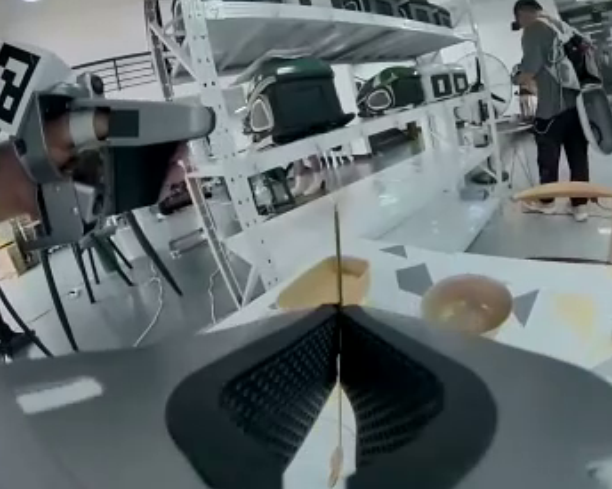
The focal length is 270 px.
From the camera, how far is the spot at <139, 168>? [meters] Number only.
0.209

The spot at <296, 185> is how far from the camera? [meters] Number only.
3.156

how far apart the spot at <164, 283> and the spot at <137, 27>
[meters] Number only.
6.191

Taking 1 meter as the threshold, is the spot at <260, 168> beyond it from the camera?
no

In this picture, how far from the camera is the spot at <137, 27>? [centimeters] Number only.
439.3

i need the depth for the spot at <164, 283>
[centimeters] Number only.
201.2

